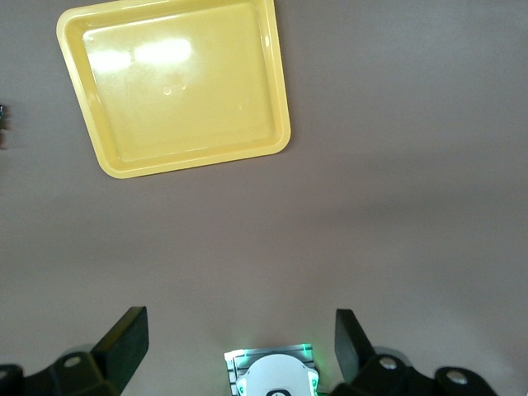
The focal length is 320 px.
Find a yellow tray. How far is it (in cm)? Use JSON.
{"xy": [173, 82], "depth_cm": 53.4}
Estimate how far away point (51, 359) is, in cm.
69.4
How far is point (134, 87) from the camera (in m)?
0.534
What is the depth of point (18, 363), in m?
0.693
